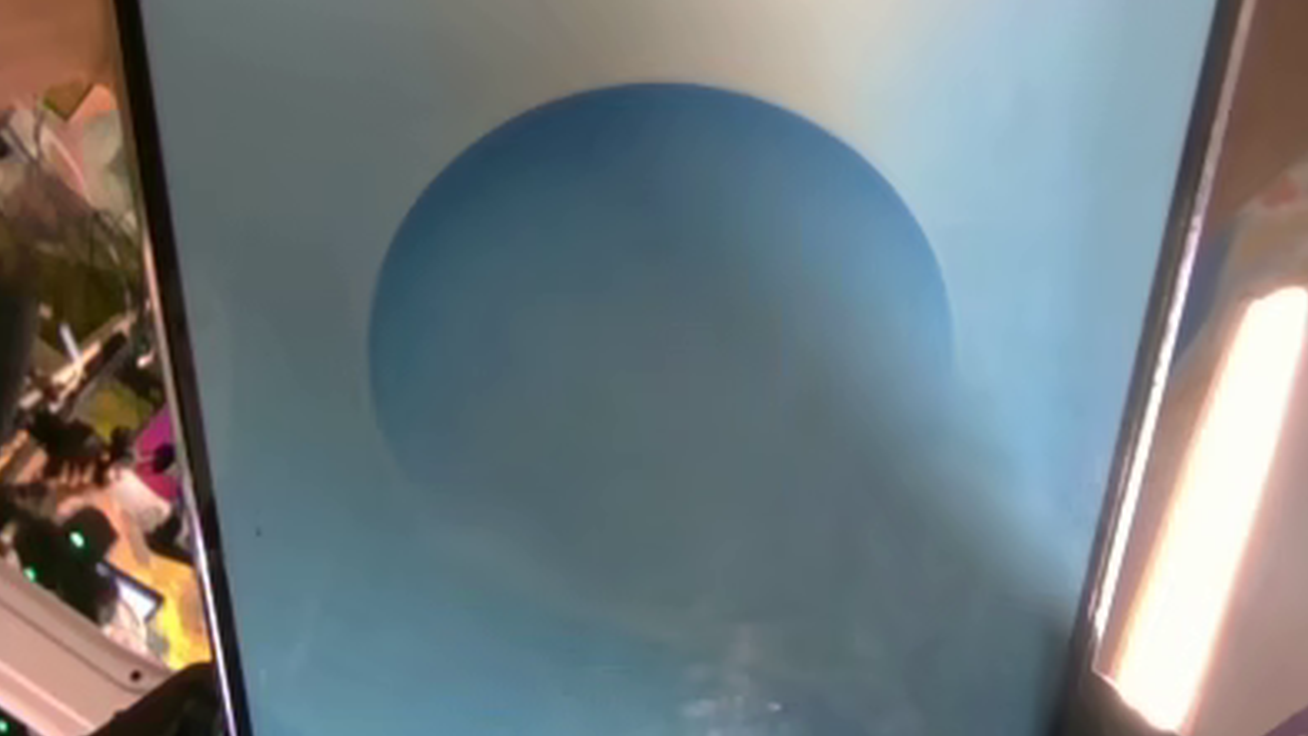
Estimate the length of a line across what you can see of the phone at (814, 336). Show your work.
Actual size ~ 7.1 cm
Opposite edges: (164, 336), (1166, 336)
Size in the image = 1166 - 164 = 1002 px
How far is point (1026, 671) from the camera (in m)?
0.086
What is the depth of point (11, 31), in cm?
70.3
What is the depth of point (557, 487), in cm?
8.1
